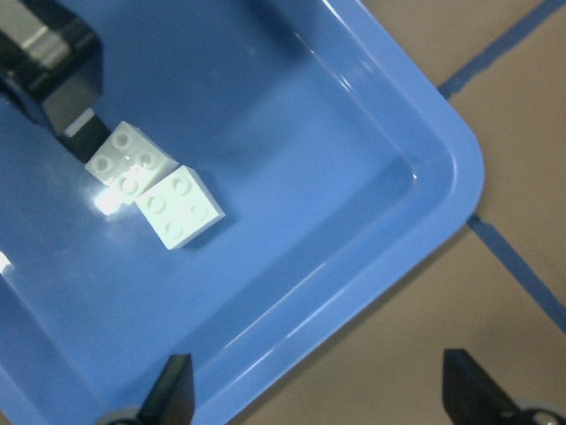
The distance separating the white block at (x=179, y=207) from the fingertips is 0.101 m.
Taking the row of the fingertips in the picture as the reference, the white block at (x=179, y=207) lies above it.
